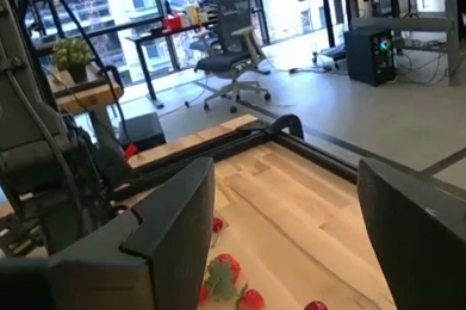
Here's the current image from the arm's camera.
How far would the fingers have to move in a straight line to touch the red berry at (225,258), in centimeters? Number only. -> 35.6
